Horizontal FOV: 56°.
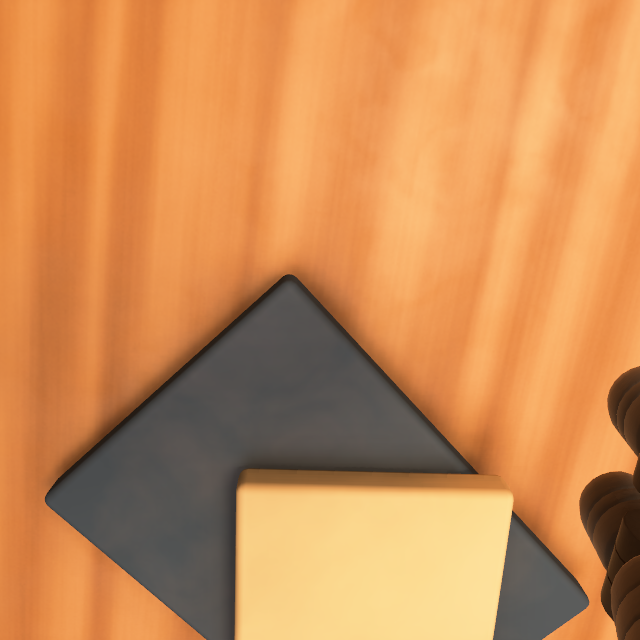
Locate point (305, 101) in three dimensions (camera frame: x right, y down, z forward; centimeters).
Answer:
(-0.7, -10.5, 28.9)

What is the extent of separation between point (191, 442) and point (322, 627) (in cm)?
12.0

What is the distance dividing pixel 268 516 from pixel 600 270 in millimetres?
214

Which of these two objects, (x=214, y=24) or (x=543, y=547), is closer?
(x=214, y=24)

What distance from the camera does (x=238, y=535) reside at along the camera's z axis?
300 mm

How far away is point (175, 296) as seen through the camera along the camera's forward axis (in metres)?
0.31

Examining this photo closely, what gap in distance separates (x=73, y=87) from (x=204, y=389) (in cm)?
15.8

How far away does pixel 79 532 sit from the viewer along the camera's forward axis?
322 millimetres

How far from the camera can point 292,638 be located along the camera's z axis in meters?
0.32

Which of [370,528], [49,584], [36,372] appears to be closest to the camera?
[370,528]

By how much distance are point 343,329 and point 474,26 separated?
158mm

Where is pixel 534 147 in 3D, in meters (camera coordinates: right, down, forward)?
(0.107, -0.086, 0.298)

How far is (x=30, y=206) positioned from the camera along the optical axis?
0.30 meters

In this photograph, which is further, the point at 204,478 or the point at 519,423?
the point at 519,423

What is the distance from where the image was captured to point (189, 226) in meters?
0.30

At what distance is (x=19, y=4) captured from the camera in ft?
0.90

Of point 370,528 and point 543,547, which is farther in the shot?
point 543,547

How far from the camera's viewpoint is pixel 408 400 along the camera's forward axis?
319 mm

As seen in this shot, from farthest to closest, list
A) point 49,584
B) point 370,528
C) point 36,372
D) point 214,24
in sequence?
point 49,584, point 36,372, point 370,528, point 214,24

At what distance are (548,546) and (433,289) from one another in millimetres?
177

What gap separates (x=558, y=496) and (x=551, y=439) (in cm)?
3.8

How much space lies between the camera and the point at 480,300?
318 mm

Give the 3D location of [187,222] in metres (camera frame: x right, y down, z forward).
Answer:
(-0.067, -0.049, 0.302)
